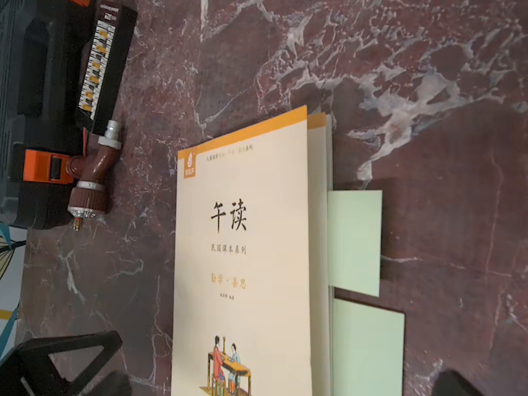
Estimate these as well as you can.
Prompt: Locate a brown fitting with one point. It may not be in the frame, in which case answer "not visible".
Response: (x=95, y=171)

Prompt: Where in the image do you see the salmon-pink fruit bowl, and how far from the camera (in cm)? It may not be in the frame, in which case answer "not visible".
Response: not visible

